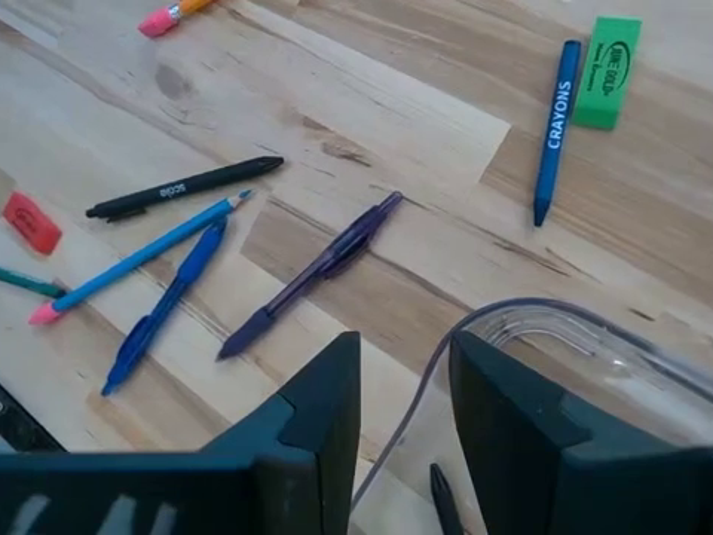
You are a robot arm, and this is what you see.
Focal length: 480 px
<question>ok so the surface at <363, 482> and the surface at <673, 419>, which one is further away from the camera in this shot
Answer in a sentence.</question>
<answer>In this photo, of the surface at <363, 482> and the surface at <673, 419>, the more distant one is the surface at <363, 482>.</answer>
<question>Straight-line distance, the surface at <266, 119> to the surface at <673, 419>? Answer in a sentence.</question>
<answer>Measured point to point, the surface at <266, 119> and the surface at <673, 419> are 26.0 centimeters apart.</answer>
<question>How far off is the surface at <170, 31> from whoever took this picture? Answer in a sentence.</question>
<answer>The surface at <170, 31> sits 31.2 centimeters from the camera.</answer>
